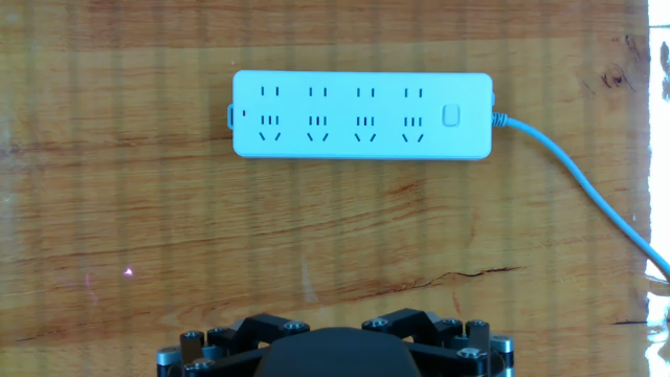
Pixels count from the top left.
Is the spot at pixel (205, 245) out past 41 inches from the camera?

no

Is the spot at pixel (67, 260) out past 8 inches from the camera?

yes

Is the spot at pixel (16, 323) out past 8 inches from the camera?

yes

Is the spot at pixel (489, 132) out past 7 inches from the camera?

yes

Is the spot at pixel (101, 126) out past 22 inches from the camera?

no

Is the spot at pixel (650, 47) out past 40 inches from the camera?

no

